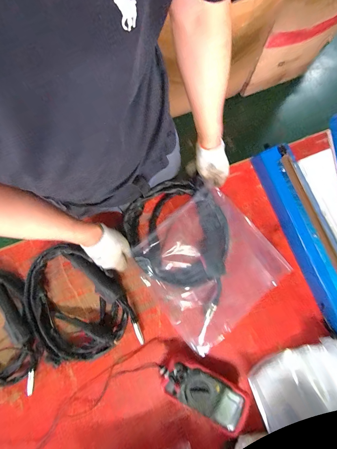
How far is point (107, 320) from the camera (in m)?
0.559
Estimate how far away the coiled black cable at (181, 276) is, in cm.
57.6
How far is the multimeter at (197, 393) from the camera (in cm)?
53.3
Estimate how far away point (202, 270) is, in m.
0.561
